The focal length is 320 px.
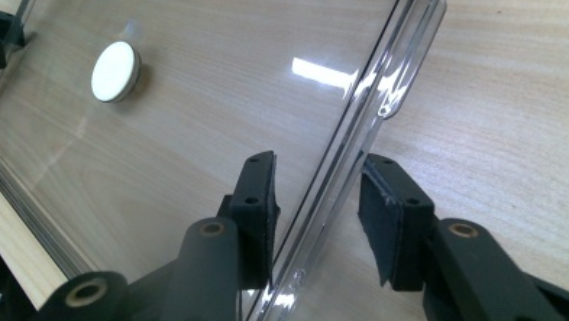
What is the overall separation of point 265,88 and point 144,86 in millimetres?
85

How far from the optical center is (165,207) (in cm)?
15.6

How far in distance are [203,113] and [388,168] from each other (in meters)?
0.106

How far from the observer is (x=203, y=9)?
0.183 meters

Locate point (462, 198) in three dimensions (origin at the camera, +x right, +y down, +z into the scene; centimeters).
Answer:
(5.9, 1.3, 10.3)

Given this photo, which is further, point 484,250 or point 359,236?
point 359,236

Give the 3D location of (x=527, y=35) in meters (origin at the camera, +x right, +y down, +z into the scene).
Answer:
(0.085, -0.044, 0.107)

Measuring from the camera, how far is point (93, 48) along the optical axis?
0.222 m

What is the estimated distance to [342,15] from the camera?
141 mm

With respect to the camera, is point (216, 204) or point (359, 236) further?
point (216, 204)

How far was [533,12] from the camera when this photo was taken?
108 mm

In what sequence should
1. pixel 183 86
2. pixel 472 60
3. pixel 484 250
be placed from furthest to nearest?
pixel 183 86
pixel 472 60
pixel 484 250

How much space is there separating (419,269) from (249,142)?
93 millimetres

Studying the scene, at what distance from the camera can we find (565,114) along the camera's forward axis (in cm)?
9.7

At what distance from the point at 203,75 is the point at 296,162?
76mm

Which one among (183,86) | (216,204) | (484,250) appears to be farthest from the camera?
(183,86)

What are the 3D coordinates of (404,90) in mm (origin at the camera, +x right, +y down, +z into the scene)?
(46, -27, 120)

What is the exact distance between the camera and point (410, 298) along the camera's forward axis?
102mm

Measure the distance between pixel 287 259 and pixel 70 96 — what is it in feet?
0.643

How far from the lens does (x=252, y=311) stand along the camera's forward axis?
0.113m

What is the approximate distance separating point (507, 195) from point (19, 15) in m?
0.393

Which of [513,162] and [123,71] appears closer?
[513,162]

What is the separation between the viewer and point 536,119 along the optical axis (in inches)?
3.92
